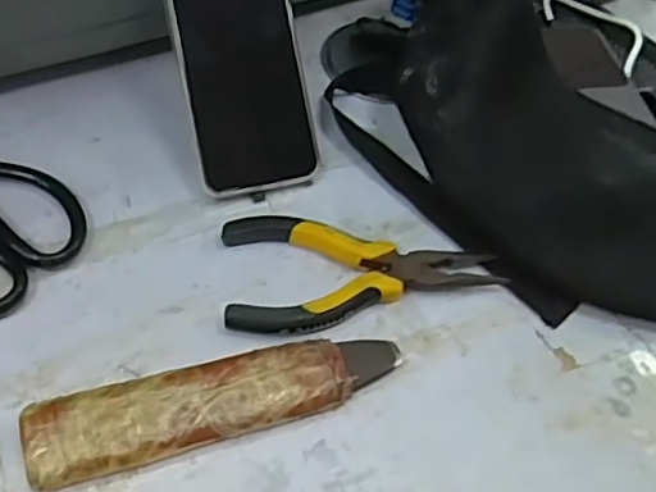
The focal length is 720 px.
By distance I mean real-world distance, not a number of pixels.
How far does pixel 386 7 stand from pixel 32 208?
1.002 ft

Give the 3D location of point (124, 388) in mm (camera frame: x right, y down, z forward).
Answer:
(-99, 70, 343)

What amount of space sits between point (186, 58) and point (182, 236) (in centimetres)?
10.7

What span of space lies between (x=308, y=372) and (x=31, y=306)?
15.2 cm

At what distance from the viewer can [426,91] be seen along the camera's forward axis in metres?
0.441

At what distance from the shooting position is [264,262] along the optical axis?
0.416 meters

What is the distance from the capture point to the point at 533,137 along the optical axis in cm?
43.1

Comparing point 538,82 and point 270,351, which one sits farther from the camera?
point 538,82

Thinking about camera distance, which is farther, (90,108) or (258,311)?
(90,108)

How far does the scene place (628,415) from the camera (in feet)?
1.333

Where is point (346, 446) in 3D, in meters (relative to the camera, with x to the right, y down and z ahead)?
(0.007, 0.098, 0.368)

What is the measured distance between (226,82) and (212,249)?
103mm

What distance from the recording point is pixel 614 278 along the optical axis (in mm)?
438

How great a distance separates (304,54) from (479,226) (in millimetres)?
188

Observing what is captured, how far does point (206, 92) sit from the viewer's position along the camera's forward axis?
0.426 meters

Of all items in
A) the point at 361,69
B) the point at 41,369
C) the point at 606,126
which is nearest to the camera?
the point at 41,369

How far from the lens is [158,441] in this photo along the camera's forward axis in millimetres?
332

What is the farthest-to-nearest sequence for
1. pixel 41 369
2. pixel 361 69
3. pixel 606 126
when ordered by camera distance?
pixel 361 69 > pixel 606 126 > pixel 41 369

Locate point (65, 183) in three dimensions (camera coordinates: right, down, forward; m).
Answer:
(-0.159, -0.037, 0.417)

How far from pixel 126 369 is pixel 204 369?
43 mm

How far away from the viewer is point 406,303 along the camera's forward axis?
0.417 m

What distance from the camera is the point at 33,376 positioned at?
352 millimetres

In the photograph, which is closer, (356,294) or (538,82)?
(356,294)
